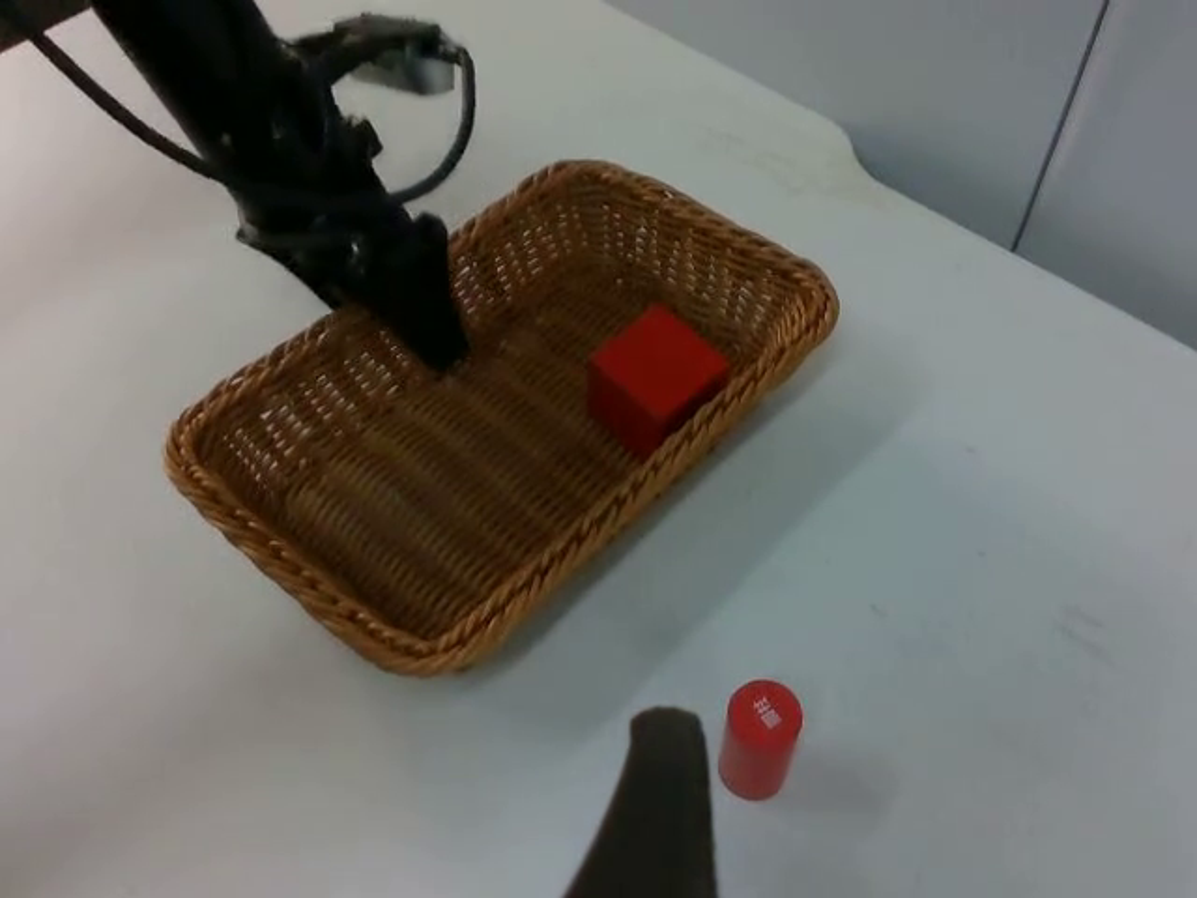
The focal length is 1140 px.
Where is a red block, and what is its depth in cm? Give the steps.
Position in the image: (655, 375)
Endpoints: (604, 423), (694, 333)
Size in the image = √((694 − 604)² + (423 − 333)²) = 127 px
Real size ≈ 6.4 cm
Depth = focal length × real size ÷ size in the image = 1140 × 6.4 ÷ 127 = 57.4 cm
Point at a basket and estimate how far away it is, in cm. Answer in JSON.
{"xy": [418, 504], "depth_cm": 56.5}
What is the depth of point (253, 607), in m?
0.543
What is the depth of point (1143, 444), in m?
0.595
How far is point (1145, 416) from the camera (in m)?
0.606
